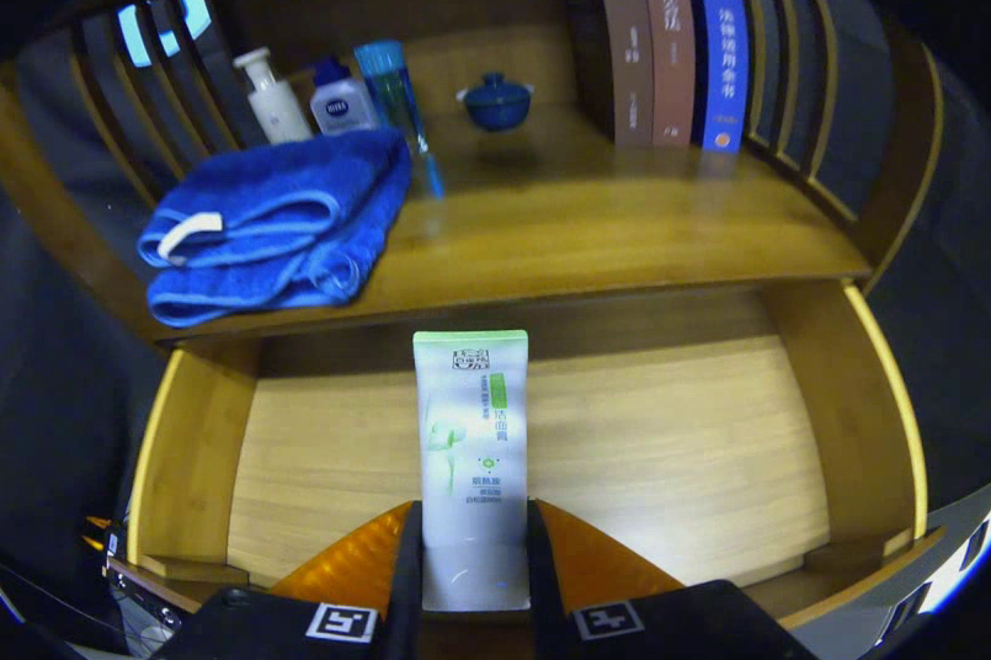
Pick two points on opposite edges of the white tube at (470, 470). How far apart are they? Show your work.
True span ≈ 3.5 cm
Edge pixels: (423, 471), (526, 470)
Span in pixels = √((526 − 423)² + (471 − 470)²) = 103 px
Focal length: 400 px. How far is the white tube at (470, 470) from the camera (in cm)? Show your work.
Distance = focal length × true span ÷ span in pixels = 400 × 3.5 ÷ 103 = 13.6 cm
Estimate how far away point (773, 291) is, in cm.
28.6
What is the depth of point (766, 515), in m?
0.21
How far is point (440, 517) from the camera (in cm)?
12.2
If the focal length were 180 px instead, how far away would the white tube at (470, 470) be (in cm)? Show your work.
Distance = focal length × true span ÷ span in pixels = 180 × 3.5 ÷ 103 = 6.1 cm
